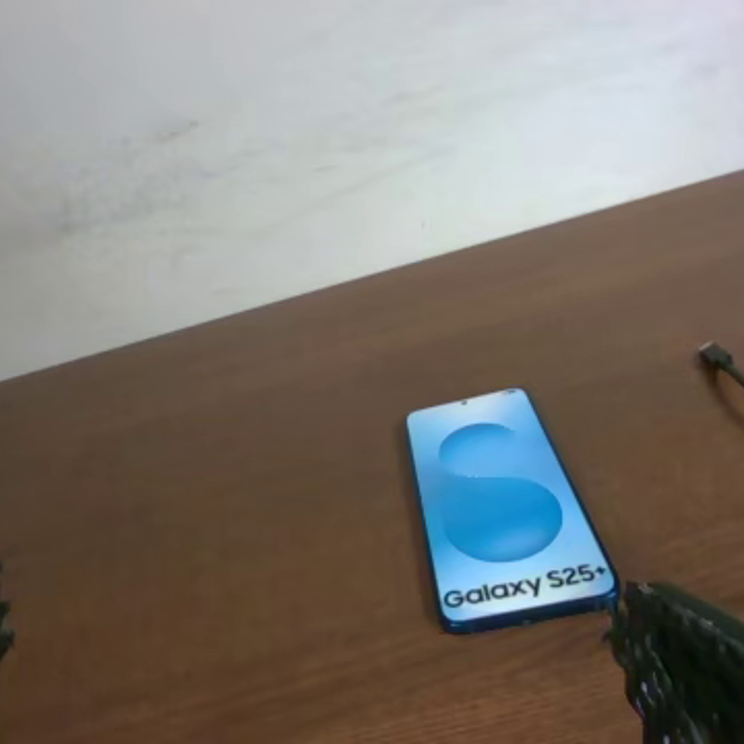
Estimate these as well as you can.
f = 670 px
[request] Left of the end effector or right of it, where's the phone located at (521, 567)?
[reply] Right.
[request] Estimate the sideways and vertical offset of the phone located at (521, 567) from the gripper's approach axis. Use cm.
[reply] Right by 8.7 centimetres / down by 13.1 centimetres.
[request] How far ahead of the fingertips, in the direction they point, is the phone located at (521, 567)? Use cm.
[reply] Around 15.4 centimetres.
